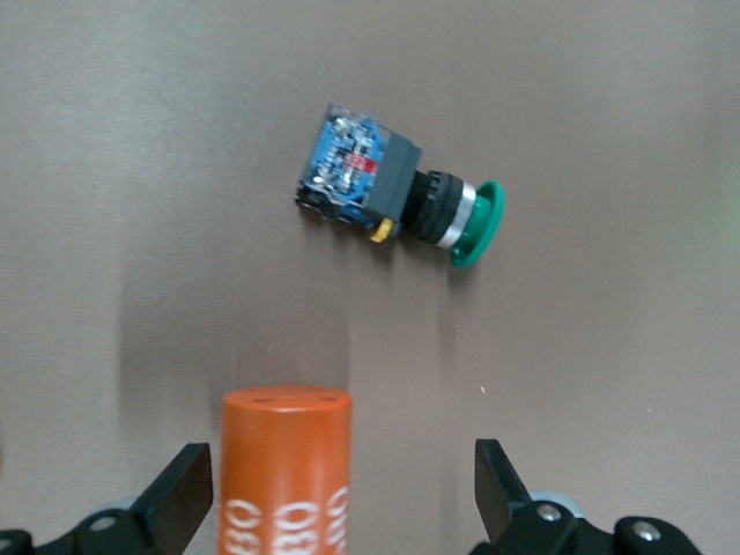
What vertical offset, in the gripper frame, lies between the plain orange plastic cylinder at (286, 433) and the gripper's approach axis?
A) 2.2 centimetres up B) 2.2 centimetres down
A)
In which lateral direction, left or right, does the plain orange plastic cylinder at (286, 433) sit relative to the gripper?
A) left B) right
A)
